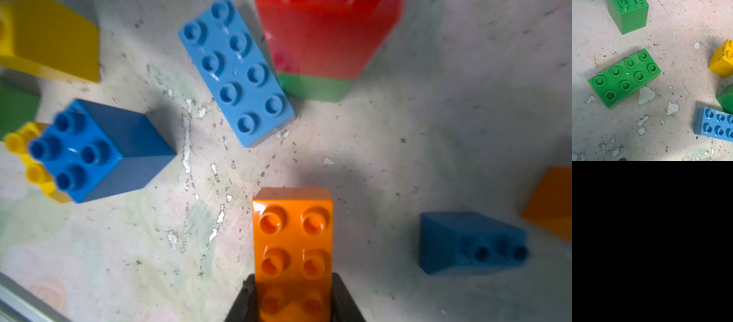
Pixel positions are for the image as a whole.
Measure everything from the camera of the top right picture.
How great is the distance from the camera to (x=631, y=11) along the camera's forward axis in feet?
0.523

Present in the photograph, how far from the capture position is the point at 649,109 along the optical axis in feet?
0.580

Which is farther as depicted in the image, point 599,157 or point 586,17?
point 586,17

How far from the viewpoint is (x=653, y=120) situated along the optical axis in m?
0.174

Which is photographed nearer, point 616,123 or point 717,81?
point 616,123

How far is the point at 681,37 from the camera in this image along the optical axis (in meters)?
0.203

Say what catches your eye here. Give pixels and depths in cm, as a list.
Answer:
- light blue brick (721, 125): 16.3 cm

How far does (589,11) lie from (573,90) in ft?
0.281

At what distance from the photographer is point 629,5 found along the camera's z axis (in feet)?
0.515

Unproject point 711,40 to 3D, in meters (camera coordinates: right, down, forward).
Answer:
(0.091, -0.059, 0.210)

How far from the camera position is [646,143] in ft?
0.553

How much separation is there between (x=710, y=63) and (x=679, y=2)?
10.1 centimetres

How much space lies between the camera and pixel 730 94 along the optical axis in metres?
0.160

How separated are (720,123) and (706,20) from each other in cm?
14.9

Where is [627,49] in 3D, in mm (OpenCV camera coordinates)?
(-27, -35, 188)

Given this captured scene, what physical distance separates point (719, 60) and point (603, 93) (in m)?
0.133

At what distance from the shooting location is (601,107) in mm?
172

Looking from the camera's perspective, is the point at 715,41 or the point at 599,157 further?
the point at 715,41
